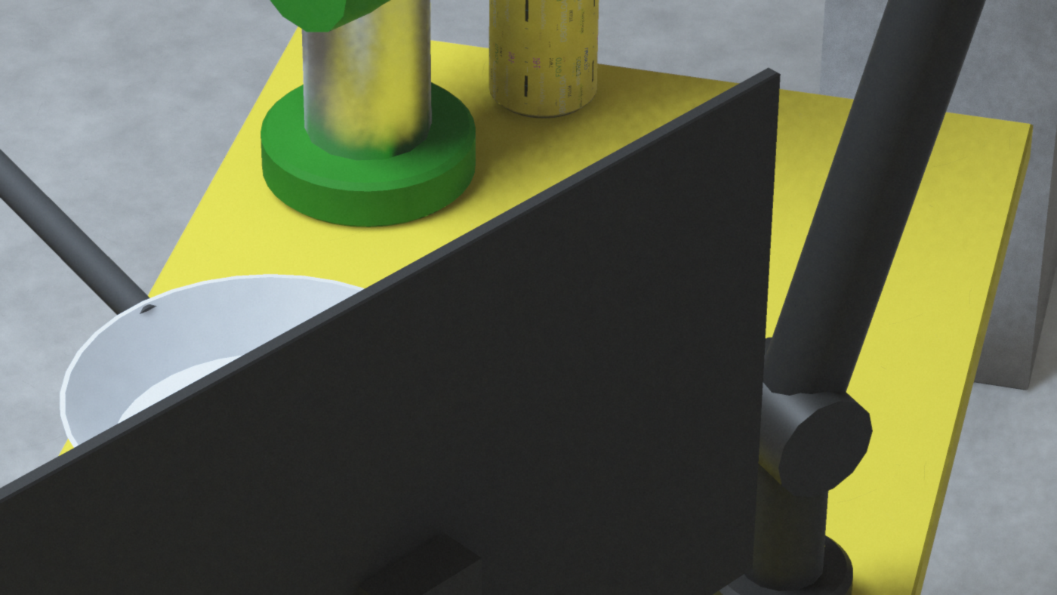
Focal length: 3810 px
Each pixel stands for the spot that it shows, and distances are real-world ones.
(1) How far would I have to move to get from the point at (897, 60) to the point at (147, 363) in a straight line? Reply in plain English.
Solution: Somewhere around 0.58 meters.
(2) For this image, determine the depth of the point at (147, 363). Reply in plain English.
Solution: Close to 2.33 meters.
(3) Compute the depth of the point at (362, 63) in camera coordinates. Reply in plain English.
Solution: Depth: 2.43 meters.
